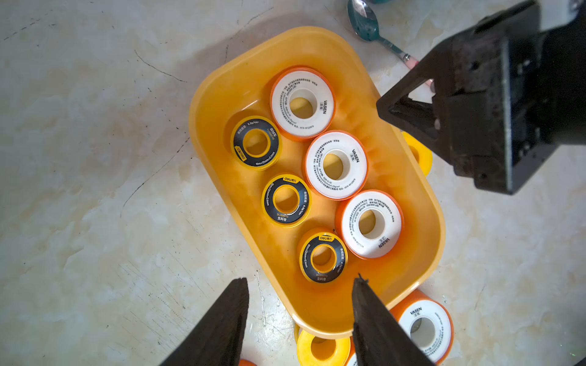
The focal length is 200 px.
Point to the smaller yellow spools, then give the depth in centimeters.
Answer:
(287, 218), 21.5 centimeters

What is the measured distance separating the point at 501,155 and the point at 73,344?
378 mm

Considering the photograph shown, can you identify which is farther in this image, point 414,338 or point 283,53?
point 414,338

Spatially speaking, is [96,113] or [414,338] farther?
[414,338]

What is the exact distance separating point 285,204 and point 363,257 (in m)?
0.095

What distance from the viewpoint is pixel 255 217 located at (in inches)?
8.51

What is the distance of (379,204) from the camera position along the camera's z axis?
0.220 meters

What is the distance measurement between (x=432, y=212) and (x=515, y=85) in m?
0.125

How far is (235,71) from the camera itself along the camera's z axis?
17.9 centimetres

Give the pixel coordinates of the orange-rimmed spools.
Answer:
[355, 158]

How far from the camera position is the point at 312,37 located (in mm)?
184

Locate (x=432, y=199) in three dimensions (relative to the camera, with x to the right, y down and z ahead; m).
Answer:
(0.126, 0.019, 0.188)

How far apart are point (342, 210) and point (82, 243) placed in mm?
271

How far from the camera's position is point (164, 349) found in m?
0.215

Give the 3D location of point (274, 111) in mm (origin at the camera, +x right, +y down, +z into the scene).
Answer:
(-21, -64, 212)

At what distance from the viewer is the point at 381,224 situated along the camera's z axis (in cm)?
22.4

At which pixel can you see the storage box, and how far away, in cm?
(215,104), 18.8 cm

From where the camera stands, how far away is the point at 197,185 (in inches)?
8.84

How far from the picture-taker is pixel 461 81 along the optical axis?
10.5cm

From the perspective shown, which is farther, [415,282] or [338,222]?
[338,222]
